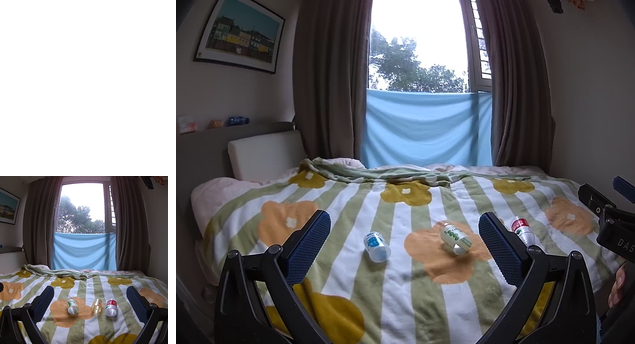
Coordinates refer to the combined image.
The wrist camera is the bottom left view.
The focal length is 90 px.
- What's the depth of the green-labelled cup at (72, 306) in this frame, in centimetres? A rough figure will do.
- Depth: 42 cm.
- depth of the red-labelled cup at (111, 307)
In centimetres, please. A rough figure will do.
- I'd say 39 cm.
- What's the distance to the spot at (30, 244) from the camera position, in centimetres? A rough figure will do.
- About 123 cm.
